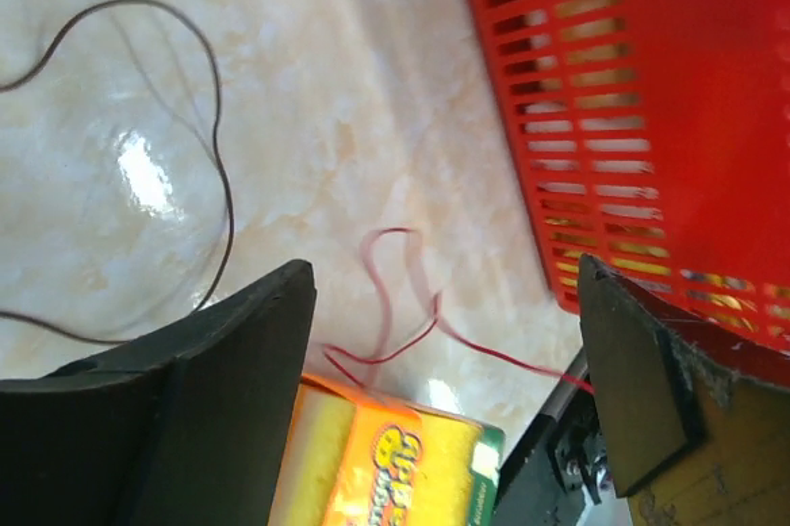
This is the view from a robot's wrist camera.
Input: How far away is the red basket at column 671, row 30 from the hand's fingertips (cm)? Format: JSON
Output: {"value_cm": 21.1}
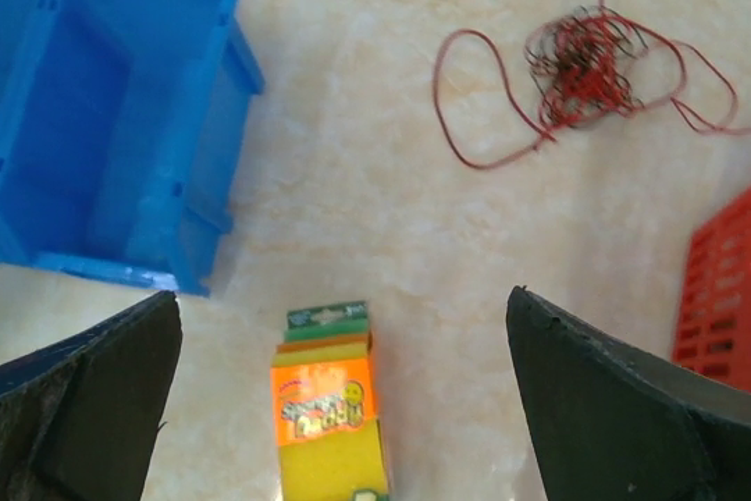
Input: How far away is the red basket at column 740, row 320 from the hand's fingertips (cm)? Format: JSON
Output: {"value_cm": 29.2}
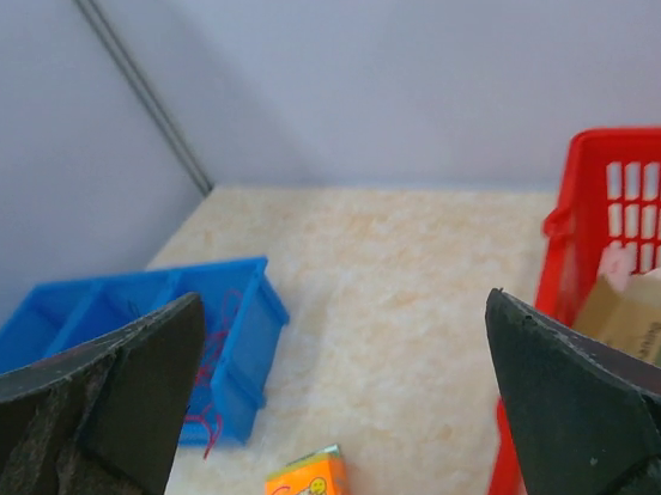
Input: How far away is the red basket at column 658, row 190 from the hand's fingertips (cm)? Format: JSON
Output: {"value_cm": 42.6}
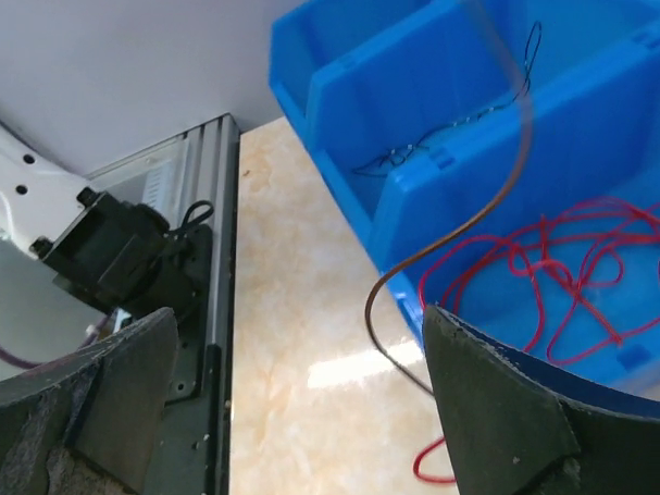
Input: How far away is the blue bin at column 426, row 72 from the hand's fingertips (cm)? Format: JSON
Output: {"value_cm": 31.1}
